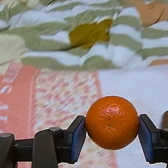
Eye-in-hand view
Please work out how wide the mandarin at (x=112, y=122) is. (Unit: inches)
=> approx. 1.3 in
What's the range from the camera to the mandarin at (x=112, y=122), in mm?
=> approx. 133 mm
